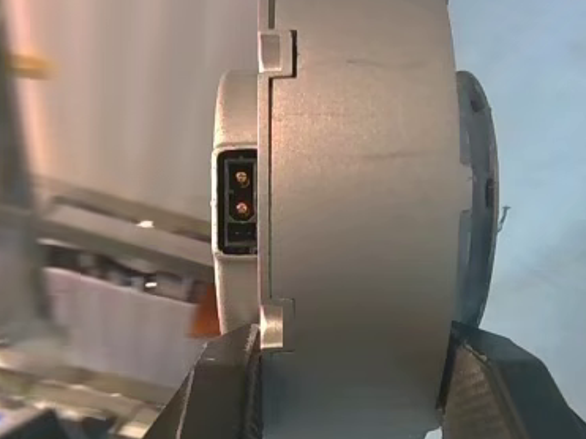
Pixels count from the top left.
**Question:** Along the viewing direction, how far away is the housing at pixel (354, 209)?
A. 2.8 cm B. 8.4 cm C. 4.8 cm D. 1.6 cm
**Answer:** B

**Question:** How far would I have to move to get from pixel (343, 409) to the housing at pixel (354, 209) in a straight line?
A. 3.1 cm B. 5.0 cm
**Answer:** A

**Question:** Need depth of pixel (408, 267) from the camera.
A. 18.2 cm B. 3.8 cm C. 1.7 cm D. 8.3 cm
**Answer:** D

